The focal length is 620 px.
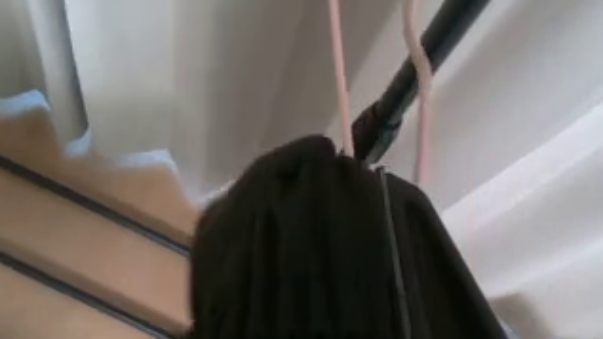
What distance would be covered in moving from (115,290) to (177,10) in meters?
0.595

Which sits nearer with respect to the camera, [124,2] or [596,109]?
[596,109]

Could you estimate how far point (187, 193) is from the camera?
1262 millimetres

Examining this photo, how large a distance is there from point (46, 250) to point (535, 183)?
0.882 m

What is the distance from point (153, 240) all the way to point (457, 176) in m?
0.650

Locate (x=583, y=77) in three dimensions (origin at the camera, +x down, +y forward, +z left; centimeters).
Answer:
(-8.9, 60.6, -27.5)

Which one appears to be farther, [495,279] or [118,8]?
[495,279]

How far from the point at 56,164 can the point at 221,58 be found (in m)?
0.594

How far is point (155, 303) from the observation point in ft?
3.861

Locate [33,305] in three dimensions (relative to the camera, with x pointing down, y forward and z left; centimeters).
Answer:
(25.1, 112.8, 49.3)

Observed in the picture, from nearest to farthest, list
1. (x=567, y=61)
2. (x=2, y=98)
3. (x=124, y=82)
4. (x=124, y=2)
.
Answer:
(x=567, y=61) < (x=124, y=2) < (x=124, y=82) < (x=2, y=98)

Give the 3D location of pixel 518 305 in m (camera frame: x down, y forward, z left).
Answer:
(0.265, 1.174, -0.421)

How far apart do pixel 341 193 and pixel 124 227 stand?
117.3 centimetres

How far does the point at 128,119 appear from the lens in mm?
1114

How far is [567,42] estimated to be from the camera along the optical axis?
0.599m

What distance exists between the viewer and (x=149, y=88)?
1.029 m

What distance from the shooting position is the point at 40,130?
4.182ft

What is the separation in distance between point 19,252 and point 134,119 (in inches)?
13.36

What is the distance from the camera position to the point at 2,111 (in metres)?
1.273

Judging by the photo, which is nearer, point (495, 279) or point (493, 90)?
point (493, 90)

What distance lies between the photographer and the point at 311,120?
885 millimetres

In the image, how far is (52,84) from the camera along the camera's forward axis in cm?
104.3

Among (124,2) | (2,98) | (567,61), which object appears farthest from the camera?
(2,98)
